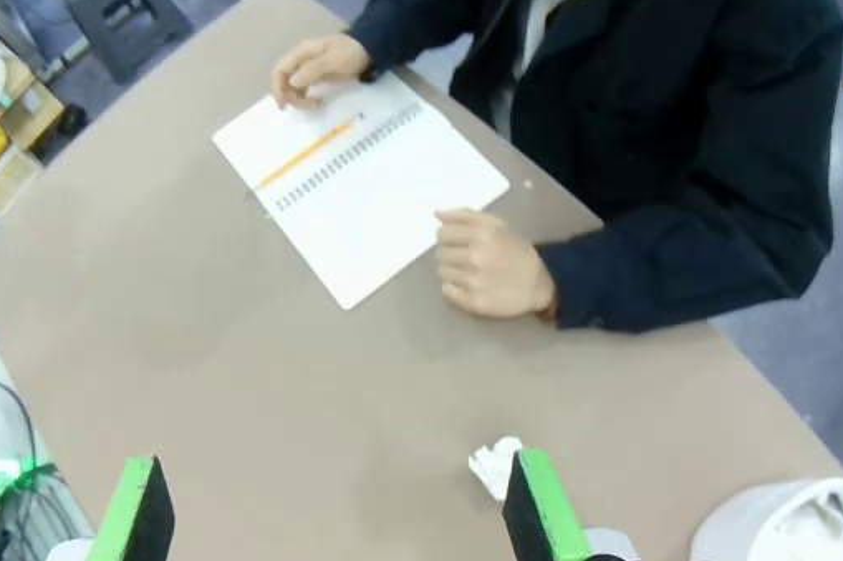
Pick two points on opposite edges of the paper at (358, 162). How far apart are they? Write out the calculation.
Real size ≈ 20.8 cm
Edges: (279, 224), (431, 107)
Apparent size = √((431 - 279)² + (224 - 107)²) = 192 px
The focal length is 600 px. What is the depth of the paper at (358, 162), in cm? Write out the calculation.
Distance from the camera = focal length × real size / apparent size = 600 × 20.8 / 192 = 65.0 cm
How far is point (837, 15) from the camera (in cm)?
34.3
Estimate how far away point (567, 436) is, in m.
0.514
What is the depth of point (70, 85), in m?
1.938
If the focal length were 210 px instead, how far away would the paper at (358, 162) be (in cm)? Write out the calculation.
Distance from the camera = focal length × real size / apparent size = 210 × 20.8 / 192 = 22.8 cm
